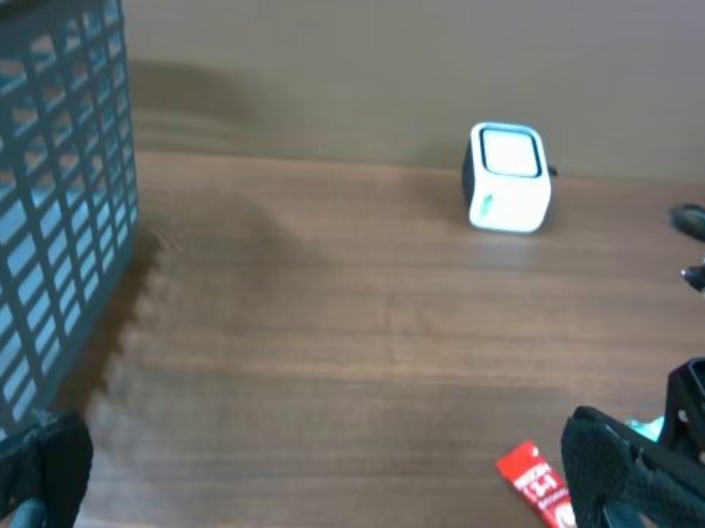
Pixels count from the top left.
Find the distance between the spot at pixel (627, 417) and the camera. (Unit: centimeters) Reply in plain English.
The z-distance from the camera to the spot at pixel (627, 417) is 39.4 cm.
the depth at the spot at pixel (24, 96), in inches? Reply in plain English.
The camera is separated from the spot at pixel (24, 96) by 9.7 in.
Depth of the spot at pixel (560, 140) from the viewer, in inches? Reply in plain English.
The spot at pixel (560, 140) is at a depth of 27.1 in.
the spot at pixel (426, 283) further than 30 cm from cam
Yes.
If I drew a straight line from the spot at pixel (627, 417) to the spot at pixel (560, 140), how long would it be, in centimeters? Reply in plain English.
Measured point to point, the spot at pixel (627, 417) and the spot at pixel (560, 140) are 42.6 cm apart.
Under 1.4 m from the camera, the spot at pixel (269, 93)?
Yes.
